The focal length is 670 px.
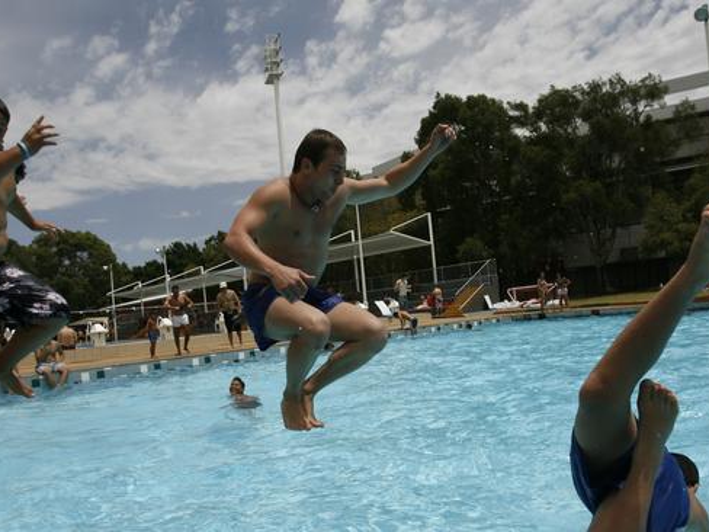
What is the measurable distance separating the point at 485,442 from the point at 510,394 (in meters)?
3.13

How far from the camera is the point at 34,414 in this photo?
40.9ft

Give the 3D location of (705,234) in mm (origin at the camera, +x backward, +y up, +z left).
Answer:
(-2422, 112, -1262)

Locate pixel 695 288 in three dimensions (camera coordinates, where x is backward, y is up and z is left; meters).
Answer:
(-2.47, -0.08, -1.25)

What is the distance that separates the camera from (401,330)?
21706 mm

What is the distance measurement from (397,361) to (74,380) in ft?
25.5

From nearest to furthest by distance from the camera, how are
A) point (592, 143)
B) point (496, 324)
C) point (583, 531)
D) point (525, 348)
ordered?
point (583, 531)
point (525, 348)
point (496, 324)
point (592, 143)

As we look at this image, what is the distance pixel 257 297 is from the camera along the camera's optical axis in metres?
3.73

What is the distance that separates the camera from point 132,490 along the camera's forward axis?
279 inches

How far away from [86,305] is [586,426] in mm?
64730

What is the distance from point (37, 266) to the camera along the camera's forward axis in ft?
198

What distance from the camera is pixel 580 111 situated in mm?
36972

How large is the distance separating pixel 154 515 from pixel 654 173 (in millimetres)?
37426

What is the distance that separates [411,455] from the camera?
7.66 meters

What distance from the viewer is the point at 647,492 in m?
2.63

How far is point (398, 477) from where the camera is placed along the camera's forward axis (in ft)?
22.5

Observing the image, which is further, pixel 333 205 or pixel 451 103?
pixel 451 103

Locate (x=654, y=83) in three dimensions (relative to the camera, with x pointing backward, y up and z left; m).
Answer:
(-35.60, 9.65, -15.88)

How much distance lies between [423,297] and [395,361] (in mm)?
14999

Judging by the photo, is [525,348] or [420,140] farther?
[420,140]

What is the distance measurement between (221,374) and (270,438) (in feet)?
24.2

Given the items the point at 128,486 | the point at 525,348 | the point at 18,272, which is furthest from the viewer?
the point at 525,348

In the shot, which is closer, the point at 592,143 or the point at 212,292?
the point at 592,143
